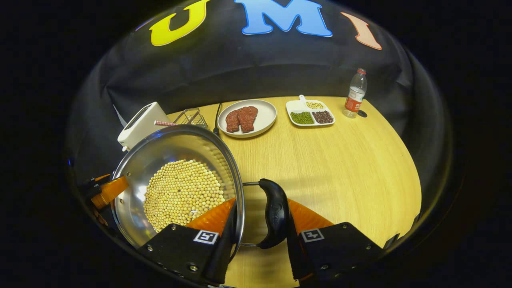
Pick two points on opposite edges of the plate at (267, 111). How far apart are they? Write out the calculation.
Actual size ≈ 20.9 cm
Opposite edges: (217, 122), (276, 114)
Size in pixels = √((276 - 217)² + (122 - 114)²) = 60 px
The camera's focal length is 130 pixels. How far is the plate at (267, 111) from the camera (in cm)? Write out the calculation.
Distance from the camera = focal length · actual size / size in pixels = 130 · 20.9 / 60 = 45.3 cm
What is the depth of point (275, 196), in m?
0.115
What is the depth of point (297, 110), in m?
0.430
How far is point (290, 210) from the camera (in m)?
0.106
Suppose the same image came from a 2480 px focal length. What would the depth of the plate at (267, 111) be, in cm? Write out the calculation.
Distance from the camera = focal length · actual size / size in pixels = 2480 · 20.9 / 60 = 863.9 cm
